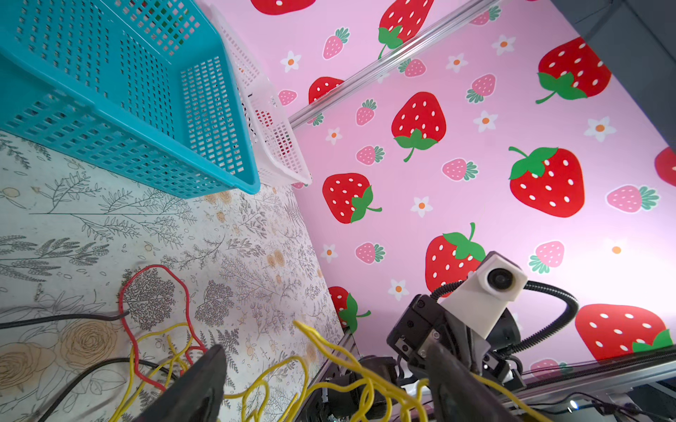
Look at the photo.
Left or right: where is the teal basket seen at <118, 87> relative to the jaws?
Left, I think.
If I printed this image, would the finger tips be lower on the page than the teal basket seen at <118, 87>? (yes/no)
Yes.
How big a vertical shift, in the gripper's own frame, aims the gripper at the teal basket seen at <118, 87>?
Offset is 9.7 cm up.
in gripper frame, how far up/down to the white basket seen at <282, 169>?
The gripper should go 4.0 cm down.
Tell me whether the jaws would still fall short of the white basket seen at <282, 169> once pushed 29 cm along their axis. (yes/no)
Yes.
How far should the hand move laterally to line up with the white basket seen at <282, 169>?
8.7 cm to the left or so.
